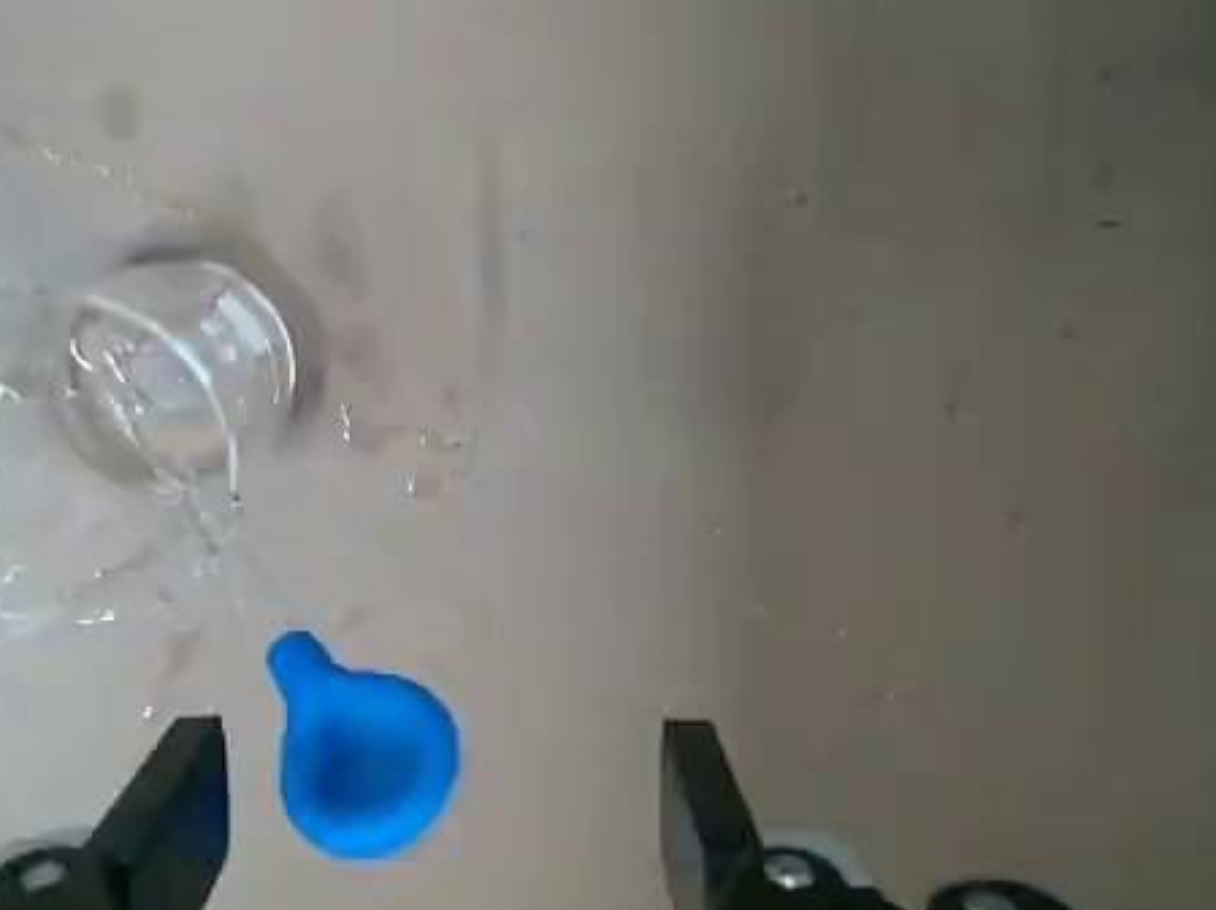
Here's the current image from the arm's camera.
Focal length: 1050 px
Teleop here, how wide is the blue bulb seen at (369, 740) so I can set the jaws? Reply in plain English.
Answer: The width across the blue bulb seen at (369, 740) works out to 37mm.
